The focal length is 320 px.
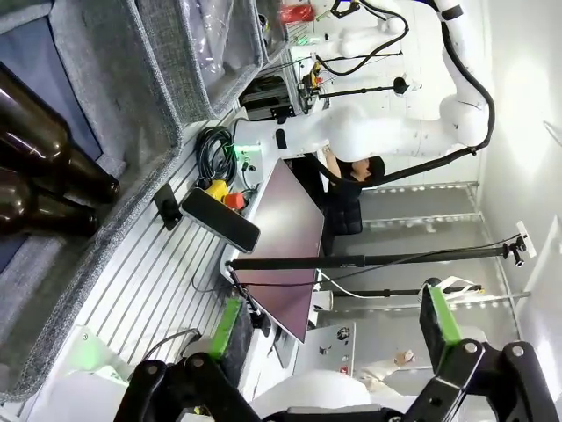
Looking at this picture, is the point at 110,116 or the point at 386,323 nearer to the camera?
the point at 110,116

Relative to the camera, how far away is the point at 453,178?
145.83 inches

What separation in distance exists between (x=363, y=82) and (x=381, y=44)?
1241 millimetres

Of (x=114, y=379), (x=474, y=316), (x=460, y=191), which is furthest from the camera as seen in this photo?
(x=460, y=191)

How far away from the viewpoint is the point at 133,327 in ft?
1.635

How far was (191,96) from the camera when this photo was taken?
13.04 inches

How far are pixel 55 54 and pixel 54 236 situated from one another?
173mm

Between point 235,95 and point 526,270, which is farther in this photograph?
point 526,270

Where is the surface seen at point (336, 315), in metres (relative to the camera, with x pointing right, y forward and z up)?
(0.542, 2.971, -0.968)

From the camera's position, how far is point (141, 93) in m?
0.289

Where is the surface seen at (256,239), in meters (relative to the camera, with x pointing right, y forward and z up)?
(-0.048, 0.628, -0.047)

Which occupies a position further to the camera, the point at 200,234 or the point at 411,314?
the point at 411,314

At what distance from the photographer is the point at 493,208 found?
10.456ft

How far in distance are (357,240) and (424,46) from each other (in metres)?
2.326

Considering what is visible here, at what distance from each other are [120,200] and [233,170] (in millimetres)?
612

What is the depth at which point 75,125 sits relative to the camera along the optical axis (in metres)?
0.258

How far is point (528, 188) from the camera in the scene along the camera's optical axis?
2.316m

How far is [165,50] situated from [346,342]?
976 millimetres

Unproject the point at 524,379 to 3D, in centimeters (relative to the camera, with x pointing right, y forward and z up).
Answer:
(7.4, 6.6, -4.9)

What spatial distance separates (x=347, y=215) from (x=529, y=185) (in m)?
1.849

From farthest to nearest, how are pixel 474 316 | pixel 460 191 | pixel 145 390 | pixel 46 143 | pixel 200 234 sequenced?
pixel 460 191 → pixel 474 316 → pixel 200 234 → pixel 46 143 → pixel 145 390

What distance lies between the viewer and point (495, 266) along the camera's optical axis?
2.852 meters

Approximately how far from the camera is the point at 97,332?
41.1 cm
